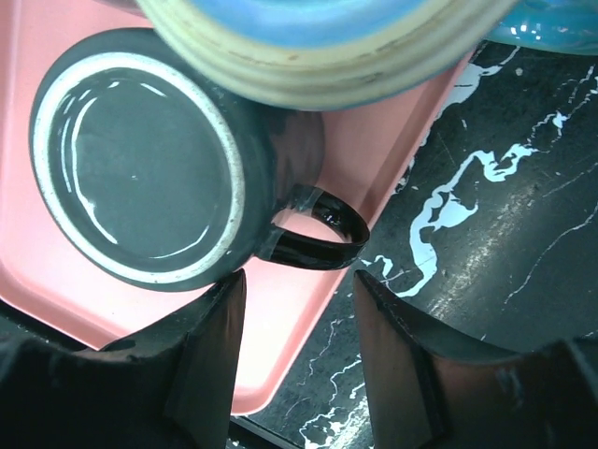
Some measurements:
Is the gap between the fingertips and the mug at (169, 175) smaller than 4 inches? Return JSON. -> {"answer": true}
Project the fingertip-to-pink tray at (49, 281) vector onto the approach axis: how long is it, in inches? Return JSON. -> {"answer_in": 2.1}
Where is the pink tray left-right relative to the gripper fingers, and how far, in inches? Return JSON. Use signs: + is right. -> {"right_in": -6.8}
